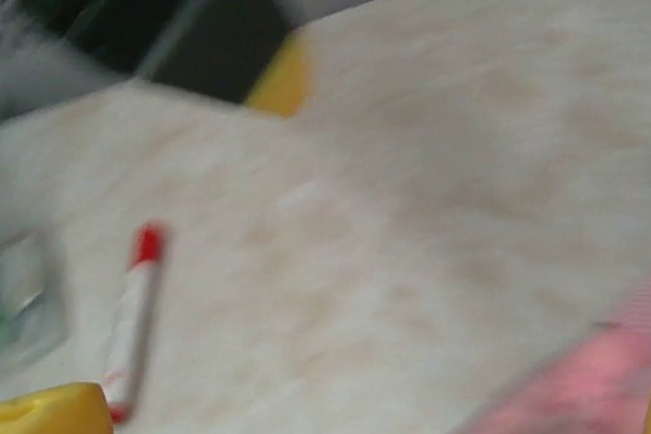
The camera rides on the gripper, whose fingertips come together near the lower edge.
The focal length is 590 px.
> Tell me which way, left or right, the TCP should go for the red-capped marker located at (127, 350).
left
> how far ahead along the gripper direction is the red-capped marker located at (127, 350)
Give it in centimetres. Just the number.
21.1
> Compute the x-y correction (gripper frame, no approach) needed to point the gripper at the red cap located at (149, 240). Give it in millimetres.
left 158 and down 134
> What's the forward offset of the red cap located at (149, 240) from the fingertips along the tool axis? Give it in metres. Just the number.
0.286
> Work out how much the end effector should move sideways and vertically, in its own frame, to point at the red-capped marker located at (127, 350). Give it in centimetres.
left 15.2 and down 16.9
